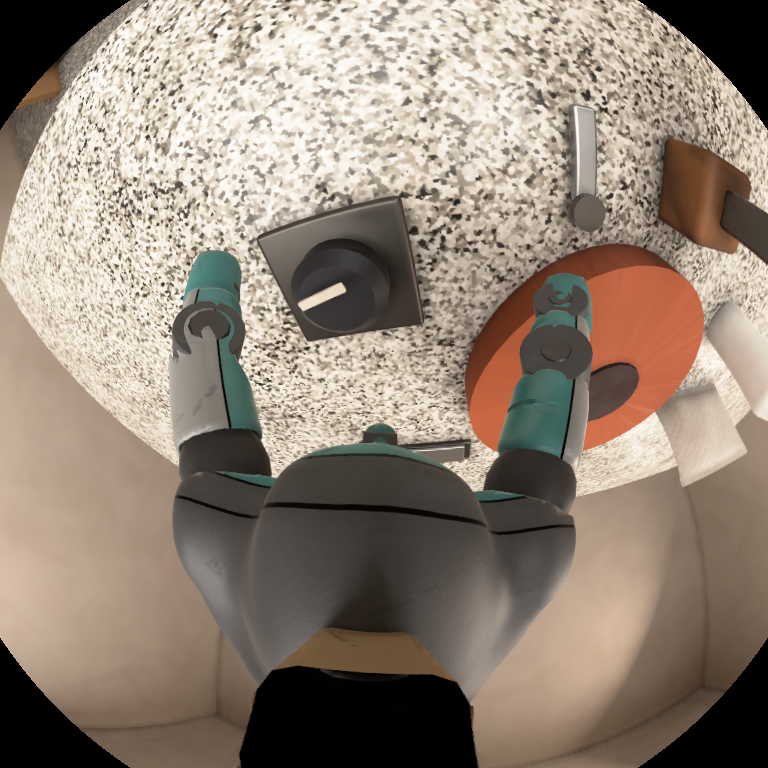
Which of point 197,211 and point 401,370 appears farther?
point 401,370

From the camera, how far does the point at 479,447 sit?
1.211 feet

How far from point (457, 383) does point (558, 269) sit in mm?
146

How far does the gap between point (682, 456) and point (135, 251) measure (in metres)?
0.64

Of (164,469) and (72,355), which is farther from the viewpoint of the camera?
(164,469)

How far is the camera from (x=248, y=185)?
0.13 meters

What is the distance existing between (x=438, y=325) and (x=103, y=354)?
0.46 metres

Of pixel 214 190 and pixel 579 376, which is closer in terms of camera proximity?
pixel 579 376

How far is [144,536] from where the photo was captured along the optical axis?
3.669 ft

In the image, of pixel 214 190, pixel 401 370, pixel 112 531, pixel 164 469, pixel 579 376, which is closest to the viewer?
pixel 579 376

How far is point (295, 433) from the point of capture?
0.36m

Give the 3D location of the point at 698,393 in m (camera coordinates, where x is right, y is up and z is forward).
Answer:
(0.494, -0.015, 0.231)

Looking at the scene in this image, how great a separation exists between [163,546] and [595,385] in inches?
89.76

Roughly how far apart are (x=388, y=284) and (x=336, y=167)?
8.2cm

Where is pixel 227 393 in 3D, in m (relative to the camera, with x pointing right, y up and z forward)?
(-0.038, -0.002, 0.061)

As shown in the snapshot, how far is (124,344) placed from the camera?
0.789ft

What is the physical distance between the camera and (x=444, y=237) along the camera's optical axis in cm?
15.9

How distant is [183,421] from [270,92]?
0.18 meters

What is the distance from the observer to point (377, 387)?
279mm

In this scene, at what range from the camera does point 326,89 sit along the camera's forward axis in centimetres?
8.7

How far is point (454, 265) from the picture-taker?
0.572 ft

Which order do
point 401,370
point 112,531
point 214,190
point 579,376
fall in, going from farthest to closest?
point 112,531 → point 401,370 → point 214,190 → point 579,376

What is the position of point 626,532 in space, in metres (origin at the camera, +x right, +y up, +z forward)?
(1.785, -1.093, 1.272)
